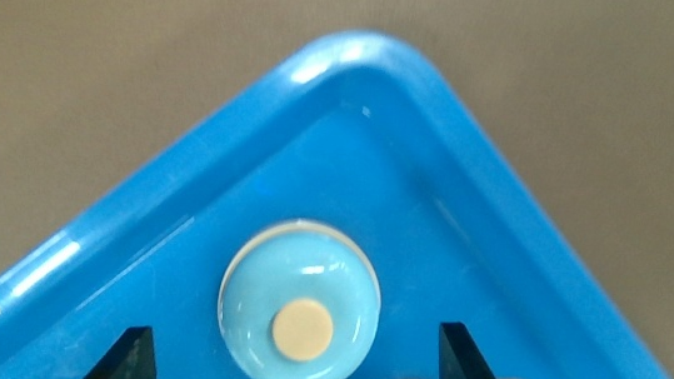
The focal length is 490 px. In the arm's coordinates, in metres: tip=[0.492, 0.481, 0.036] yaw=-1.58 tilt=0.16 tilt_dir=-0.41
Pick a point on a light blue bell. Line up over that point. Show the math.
Light blue bell: at (300, 323)
Going straight down, the gripper lands at: (297, 331)
Offset right in the picture ≈ 0.001 m
Offset up in the picture ≈ 0.003 m
Picture right, in the arm's axes = (cos(yaw), sin(yaw)) = (cos(-1.58), sin(-1.58)) = (-0.009, -1.000)
Picture up, in the arm's axes = (-sin(yaw), cos(yaw)) = (1.000, -0.009)
Move = offset right × picture right + offset up × picture up = 0.001 × (-0.009, -1.000) + 0.003 × (1.000, -0.009) = (0.003, -0.001) m
Goal = tip + move = (0.492, 0.481) + (0.003, -0.001) = (0.495, 0.480) m
Length of the move = √(0.003² + (-0.001)²) = 0.003 m
Lined up to begin with (within 0.02 m)? 0.003 < 0.02, so yes
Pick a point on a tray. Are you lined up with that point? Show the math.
Tray: at (352, 56)
Going straight down, the gripper lands at: (297, 331)
Offset right in the picture ≈ 0.021 m
Offset up in the picture ≈ 0.096 m
Picture right, in the arm's axes = (cos(yaw), sin(yaw)) = (cos(-1.58), sin(-1.58)) = (-0.009, -1.000)
Picture up, in the arm's axes = (-sin(yaw), cos(yaw)) = (1.000, -0.009)
Move = offset right × picture right + offset up × picture up = 0.021 × (-0.009, -1.000) + 0.096 × (1.000, -0.009) = (0.096, -0.022) m
Goal = tip + move = (0.492, 0.481) + (0.096, -0.022) = (0.588, 0.459) m
Length of the move = √(0.096² + (-0.022)²) = 0.098 m
Lined up (within 0.02 m)? 0.098 ≥ 0.02, so no
